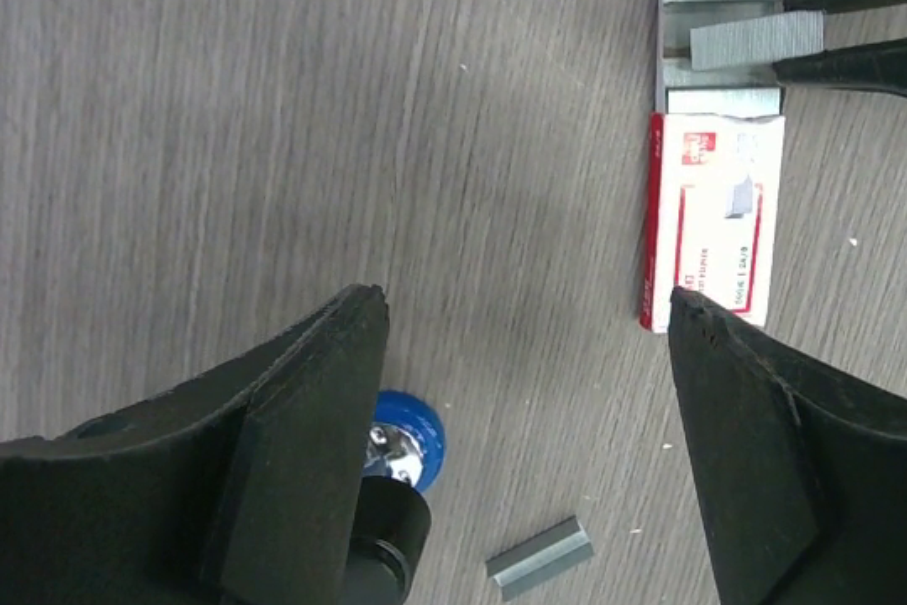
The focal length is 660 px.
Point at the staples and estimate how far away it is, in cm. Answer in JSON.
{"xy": [541, 557], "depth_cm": 23.1}
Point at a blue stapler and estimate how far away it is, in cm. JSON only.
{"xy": [407, 441], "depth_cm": 20.3}
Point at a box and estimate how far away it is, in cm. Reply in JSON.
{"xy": [714, 236], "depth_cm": 20.2}
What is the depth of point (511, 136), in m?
0.20
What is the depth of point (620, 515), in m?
0.23
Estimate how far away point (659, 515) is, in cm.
23.6
